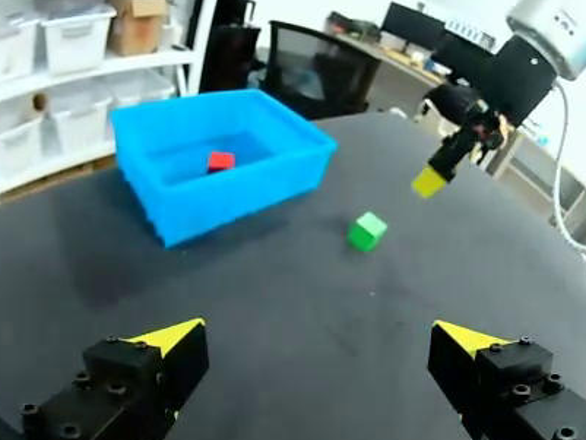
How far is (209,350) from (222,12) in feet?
5.90

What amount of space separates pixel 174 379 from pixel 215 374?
13.6 centimetres

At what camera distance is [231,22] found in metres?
1.49

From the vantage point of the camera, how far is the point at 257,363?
0.22 m

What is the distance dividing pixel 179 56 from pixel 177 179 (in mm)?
1185

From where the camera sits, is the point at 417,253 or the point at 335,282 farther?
the point at 417,253

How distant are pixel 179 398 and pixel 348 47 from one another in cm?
109.2

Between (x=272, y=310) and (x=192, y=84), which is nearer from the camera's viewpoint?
(x=272, y=310)

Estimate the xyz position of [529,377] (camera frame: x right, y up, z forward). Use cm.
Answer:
(5.6, -3.9, 5.0)

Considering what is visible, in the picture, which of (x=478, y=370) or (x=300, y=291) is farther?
(x=300, y=291)

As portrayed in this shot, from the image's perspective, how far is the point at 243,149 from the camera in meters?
0.43

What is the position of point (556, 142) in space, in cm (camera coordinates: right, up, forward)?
(222.0, 65.2, 184.9)

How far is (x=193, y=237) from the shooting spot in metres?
0.29

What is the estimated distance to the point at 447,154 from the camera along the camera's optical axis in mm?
255

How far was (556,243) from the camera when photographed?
53.1cm

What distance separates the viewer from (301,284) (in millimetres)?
289

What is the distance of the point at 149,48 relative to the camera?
1101 millimetres
